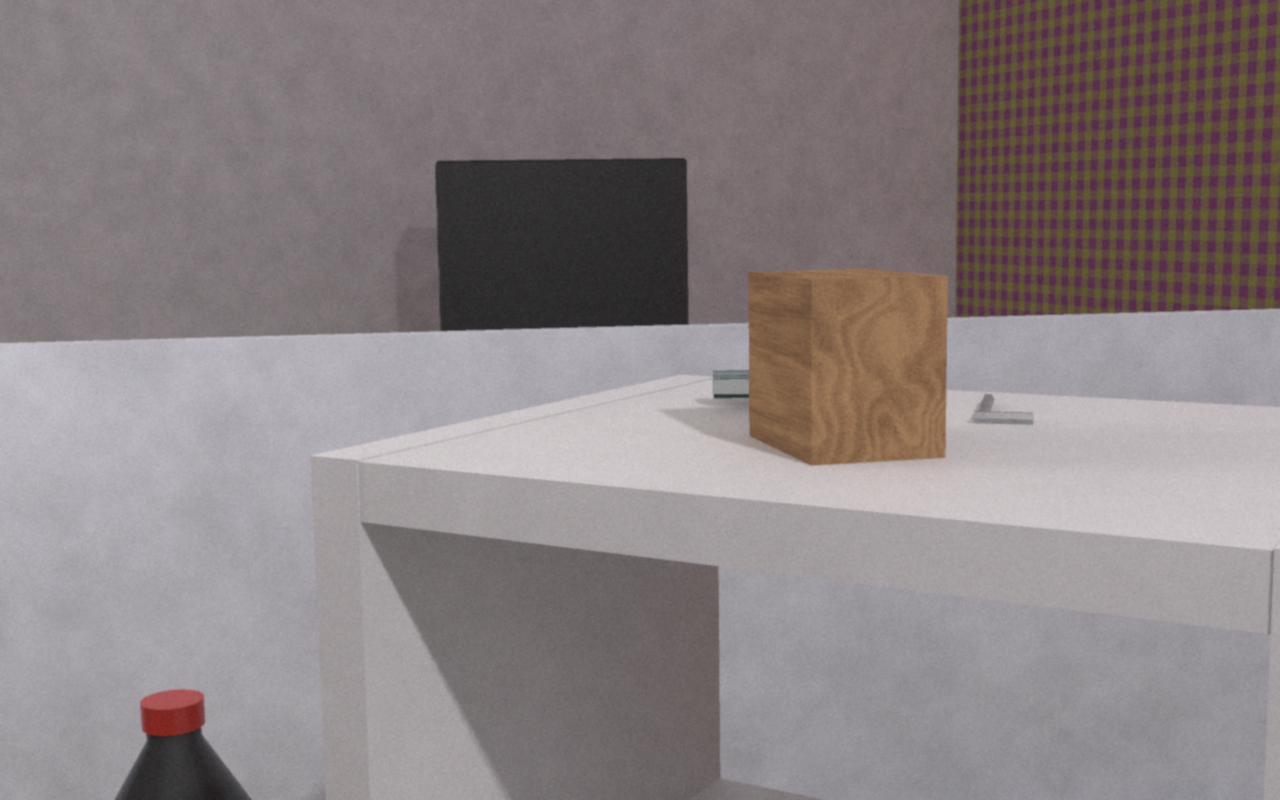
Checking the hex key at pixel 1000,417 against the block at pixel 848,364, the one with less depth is the block.
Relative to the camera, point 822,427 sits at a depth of 392 millimeters.
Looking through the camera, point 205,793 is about 707 millimeters away.
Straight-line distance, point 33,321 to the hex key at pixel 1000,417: 2644 millimeters.
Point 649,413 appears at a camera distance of 496 millimeters.
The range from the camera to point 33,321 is 2781 millimeters.
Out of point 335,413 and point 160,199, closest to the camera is point 335,413.
